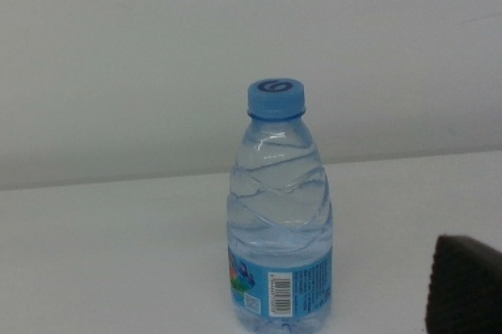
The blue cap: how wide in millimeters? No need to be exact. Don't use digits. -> twenty-nine millimetres
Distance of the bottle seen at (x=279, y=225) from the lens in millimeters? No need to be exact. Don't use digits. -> three hundred thirty-two millimetres
